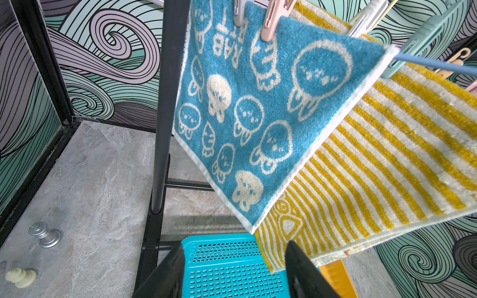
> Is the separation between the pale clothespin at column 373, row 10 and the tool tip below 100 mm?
No.
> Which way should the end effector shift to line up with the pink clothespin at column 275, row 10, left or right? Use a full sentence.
The pink clothespin at column 275, row 10 is positioned to the gripper's right.
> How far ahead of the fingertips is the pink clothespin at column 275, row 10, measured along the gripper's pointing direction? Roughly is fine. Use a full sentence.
The fingertips would draw even with the pink clothespin at column 275, row 10 after a forward move of 14 cm.
